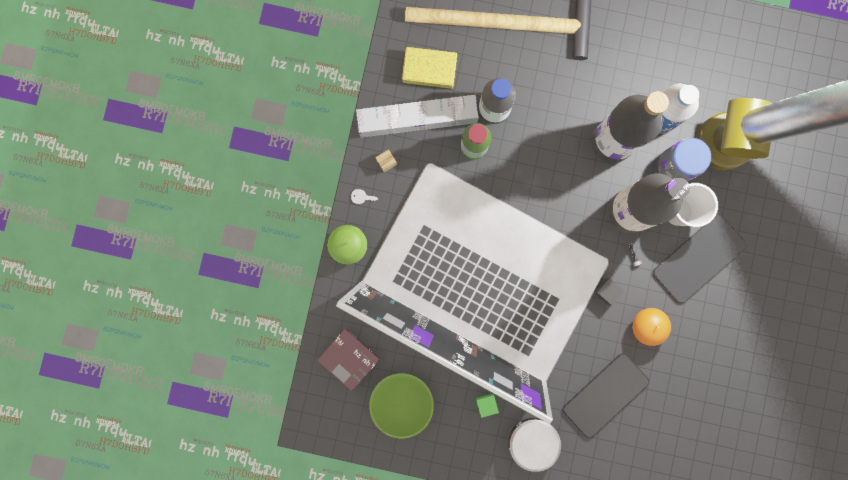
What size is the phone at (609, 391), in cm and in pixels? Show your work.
Real size: about 14.4 cm
Edges: (574, 424), (636, 367)
Size in the image = sqrt((636 - 574)^2 + (424 - 367)^2) = 84 px
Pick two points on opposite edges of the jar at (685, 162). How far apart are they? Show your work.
Real size: about 6.3 cm
Edges: (674, 145), (695, 177)
Size in the image = sqrt((695 - 674)^2 + (177 - 145)^2) = 38 px
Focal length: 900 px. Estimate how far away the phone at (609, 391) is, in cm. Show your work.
Distance from the camera = focal length * real size / size in the image = 900 * 14.4 / 84 = 154.3 cm
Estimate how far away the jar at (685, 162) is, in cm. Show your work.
Distance from the camera = focal length * real size / size in the image = 900 * 6.3 / 38 = 149.2 cm
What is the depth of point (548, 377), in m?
1.52
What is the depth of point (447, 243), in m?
1.53
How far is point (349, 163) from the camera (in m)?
1.56
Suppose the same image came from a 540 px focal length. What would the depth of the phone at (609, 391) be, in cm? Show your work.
Distance from the camera = focal length * real size / size in the image = 540 * 14.4 / 84 = 92.6 cm
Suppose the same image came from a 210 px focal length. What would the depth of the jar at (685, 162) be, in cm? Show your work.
Distance from the camera = focal length * real size / size in the image = 210 * 6.3 / 38 = 34.8 cm
